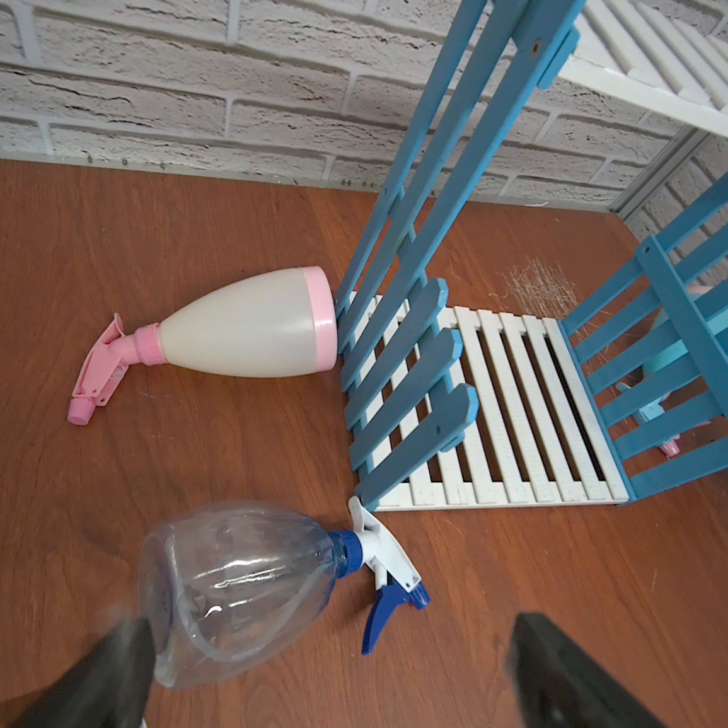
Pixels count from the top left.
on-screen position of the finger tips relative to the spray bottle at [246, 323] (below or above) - Below
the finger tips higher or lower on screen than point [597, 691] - Higher
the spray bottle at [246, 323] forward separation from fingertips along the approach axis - 25 centimetres
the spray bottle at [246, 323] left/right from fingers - Left: 7 centimetres
